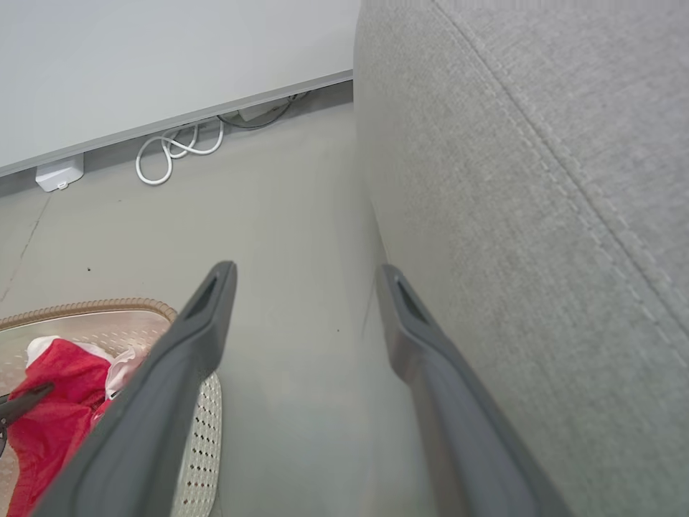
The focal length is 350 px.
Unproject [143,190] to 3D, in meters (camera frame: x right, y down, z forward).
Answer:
(-0.403, -0.137, 0.660)

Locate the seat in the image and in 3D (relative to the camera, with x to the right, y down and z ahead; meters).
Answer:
(570, 215), at (0.076, -0.015, 0.124)

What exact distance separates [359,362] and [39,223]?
0.702 metres

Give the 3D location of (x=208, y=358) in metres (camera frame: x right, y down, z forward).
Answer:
(-0.032, 0.024, 0.080)

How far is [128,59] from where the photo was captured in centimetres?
55.1

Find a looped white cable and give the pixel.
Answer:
(176, 147)

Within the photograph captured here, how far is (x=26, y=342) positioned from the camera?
35.0 cm

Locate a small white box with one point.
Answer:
(58, 175)

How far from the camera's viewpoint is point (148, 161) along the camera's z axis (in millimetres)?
707

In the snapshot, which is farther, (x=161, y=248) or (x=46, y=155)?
(x=46, y=155)

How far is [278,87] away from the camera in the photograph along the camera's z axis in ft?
2.158

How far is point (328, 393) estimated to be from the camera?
0.419 metres

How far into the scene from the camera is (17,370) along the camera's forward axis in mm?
362

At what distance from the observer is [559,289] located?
12.2cm

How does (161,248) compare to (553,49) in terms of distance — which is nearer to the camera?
(553,49)

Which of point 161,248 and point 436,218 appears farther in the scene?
point 161,248

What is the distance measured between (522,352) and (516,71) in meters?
0.118

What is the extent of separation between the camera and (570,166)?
0.421 ft

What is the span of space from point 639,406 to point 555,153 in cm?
8.6

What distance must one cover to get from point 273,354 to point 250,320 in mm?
63
